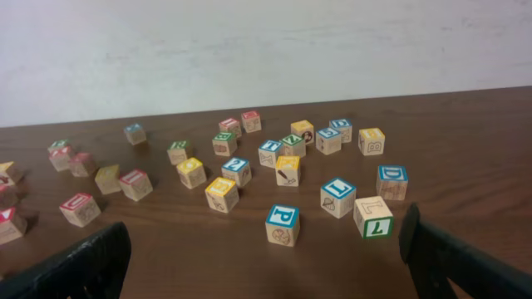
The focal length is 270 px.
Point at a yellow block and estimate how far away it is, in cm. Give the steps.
Location: (287, 161)
Endpoints: (277, 162), (298, 162)
Size in the image = 298 - 277 = 21 px
Real size: about 2.9 cm
Distance = focal length * real size / size in the image = 270 * 2.9 / 21 = 37.3 cm
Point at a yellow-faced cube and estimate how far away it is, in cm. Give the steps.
Location: (220, 191)
Endpoints: (211, 183), (234, 206)
Size in the image = sqrt((234 - 211)^2 + (206 - 183)^2) = 33 px
Real size: about 4.0 cm
Distance = focal length * real size / size in the image = 270 * 4.0 / 33 = 32.7 cm
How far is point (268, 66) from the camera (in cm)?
58.0
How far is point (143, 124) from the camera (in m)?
0.62
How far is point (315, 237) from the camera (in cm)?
29.7
